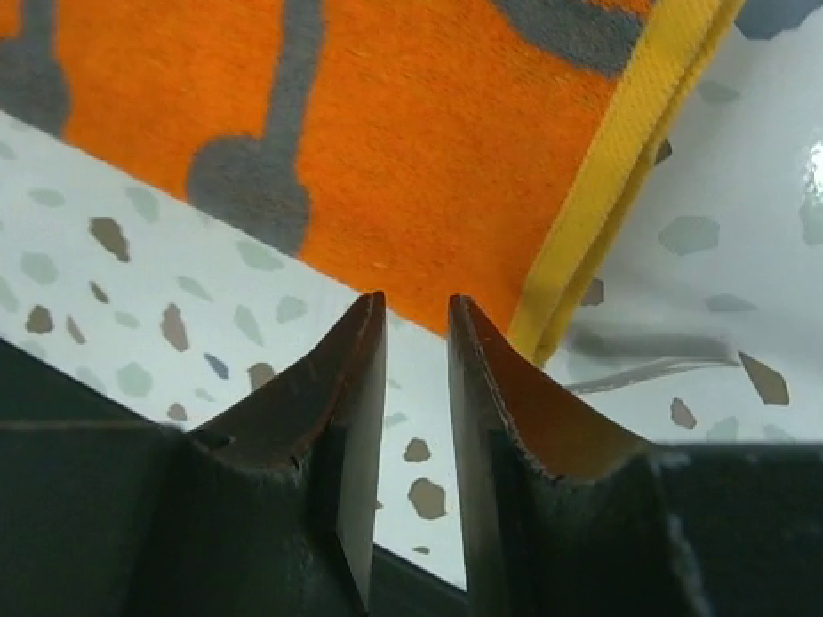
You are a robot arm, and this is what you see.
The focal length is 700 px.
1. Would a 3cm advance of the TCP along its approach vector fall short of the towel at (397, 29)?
Yes
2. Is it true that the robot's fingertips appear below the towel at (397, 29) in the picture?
Yes
